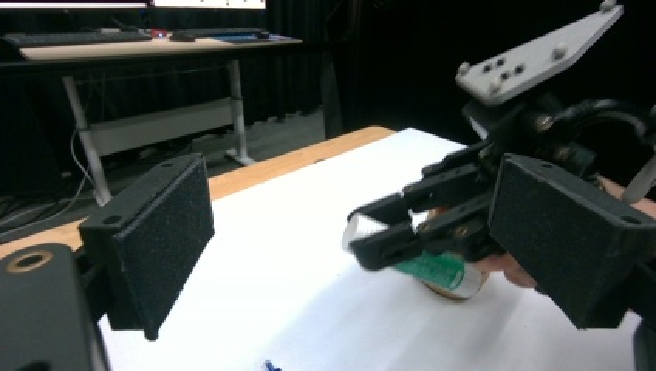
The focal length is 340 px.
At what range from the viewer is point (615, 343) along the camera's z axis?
0.288 m

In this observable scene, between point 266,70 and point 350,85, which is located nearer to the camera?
point 350,85

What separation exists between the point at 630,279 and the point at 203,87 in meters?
2.386

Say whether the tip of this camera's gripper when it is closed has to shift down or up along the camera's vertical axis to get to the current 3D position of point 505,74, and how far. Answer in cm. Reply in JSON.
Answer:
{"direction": "up", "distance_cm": 5.7}

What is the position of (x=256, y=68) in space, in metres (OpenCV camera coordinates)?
(-0.521, -0.853, 2.434)

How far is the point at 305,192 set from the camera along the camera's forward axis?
19.54 inches

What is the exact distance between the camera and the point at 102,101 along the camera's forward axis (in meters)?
1.746

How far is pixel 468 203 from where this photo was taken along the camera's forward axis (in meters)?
0.192

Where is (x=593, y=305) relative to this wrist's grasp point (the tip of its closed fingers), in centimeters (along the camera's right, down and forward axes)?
(4.5, 2.3, -4.2)

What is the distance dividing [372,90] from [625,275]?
150.7 cm

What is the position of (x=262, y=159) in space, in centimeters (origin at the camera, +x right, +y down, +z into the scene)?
(-40.8, -16.3, 209.3)

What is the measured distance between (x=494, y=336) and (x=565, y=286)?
25.8cm

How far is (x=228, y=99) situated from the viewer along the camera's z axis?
1902 millimetres

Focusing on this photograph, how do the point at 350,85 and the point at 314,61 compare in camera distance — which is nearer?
the point at 350,85

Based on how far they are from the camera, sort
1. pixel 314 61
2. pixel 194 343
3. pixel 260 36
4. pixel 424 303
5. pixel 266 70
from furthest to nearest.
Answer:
pixel 314 61, pixel 266 70, pixel 260 36, pixel 424 303, pixel 194 343

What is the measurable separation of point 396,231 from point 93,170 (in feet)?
5.549

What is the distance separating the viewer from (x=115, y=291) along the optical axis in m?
0.067

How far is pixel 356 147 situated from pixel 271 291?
1.377ft

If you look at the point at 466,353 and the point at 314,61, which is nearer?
the point at 466,353

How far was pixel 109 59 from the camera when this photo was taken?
95.1 centimetres

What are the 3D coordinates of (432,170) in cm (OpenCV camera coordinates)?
(7.5, -1.1, 24.2)

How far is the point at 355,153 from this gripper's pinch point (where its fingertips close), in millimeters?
521

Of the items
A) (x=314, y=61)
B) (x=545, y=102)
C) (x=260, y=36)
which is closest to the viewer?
(x=545, y=102)

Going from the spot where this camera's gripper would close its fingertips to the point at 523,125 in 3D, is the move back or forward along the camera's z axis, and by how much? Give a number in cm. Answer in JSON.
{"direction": "forward", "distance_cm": 5.6}

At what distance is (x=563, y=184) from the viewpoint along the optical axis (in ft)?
0.258

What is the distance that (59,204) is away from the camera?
1581 mm

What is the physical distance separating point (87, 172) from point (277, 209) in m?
1.628
